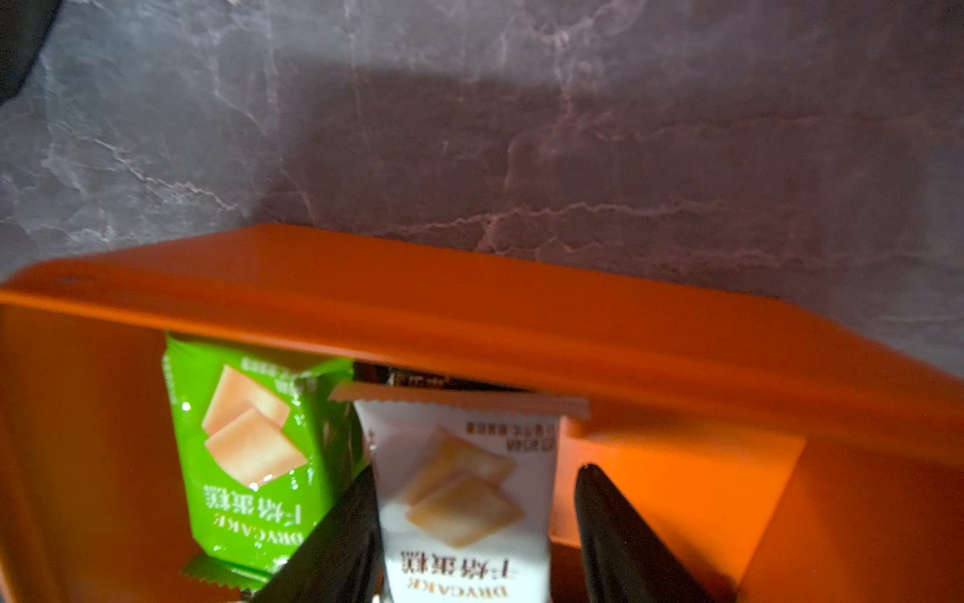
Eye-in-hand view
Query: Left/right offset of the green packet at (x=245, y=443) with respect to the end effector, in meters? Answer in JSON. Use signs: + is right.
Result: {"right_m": -0.058}
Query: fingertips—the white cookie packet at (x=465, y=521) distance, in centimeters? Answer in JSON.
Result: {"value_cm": 2.0}
